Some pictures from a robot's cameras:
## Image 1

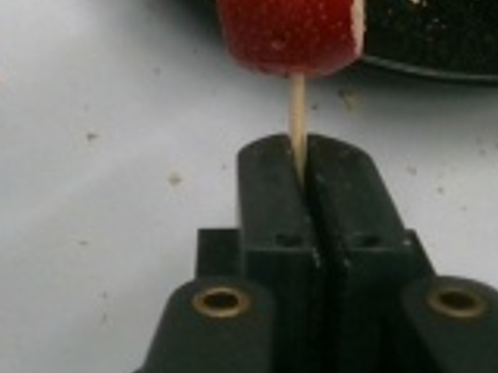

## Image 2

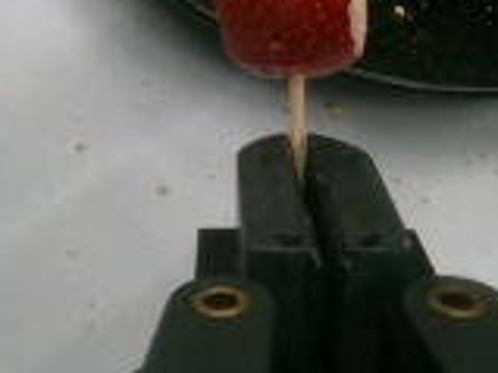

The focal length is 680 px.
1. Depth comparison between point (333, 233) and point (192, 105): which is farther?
Point (192, 105).
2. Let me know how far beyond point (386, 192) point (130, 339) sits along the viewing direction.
Approximately 0.058 m.
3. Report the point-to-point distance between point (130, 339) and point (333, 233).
Approximately 0.079 m.
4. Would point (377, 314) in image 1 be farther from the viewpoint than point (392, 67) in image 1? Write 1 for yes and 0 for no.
0
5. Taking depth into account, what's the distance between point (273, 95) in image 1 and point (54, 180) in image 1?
Approximately 0.064 m.
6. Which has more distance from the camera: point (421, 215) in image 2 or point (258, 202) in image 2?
Point (421, 215) in image 2.
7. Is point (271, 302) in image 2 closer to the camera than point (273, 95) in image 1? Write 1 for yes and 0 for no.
1
